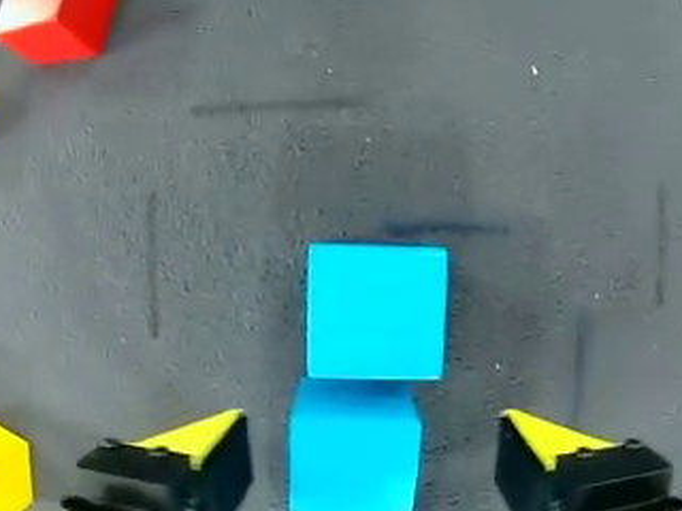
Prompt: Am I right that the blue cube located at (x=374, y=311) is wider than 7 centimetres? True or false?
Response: false

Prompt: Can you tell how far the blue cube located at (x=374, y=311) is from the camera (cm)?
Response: 9.7

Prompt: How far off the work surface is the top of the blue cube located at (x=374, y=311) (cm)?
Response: 3.0

